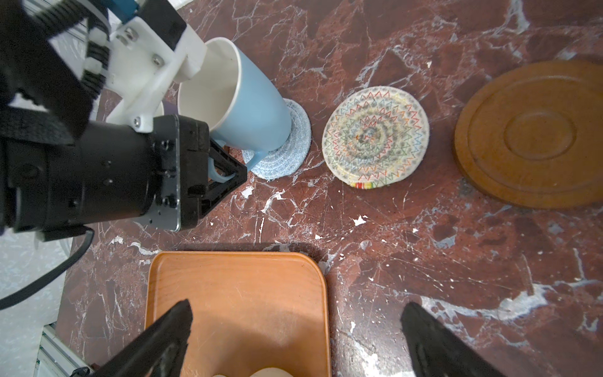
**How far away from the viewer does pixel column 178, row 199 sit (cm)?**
About 12.8 centimeters

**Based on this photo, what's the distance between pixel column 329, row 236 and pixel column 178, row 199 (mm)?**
About 162 millimeters

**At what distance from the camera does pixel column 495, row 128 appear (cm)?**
About 17.9 centimeters

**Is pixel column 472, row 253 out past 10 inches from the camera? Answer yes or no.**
No

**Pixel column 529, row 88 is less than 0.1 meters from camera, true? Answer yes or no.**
No

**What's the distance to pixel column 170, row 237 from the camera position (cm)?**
About 36.4 centimeters

